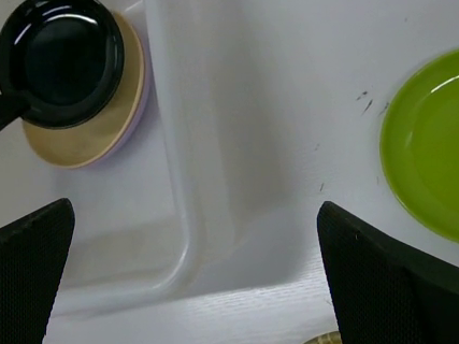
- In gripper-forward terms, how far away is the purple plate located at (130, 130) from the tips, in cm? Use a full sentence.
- Along the gripper's pointing direction, the purple plate located at (130, 130) lies ahead of the fingertips by 23.9 cm.
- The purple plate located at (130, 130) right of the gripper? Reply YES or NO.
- NO
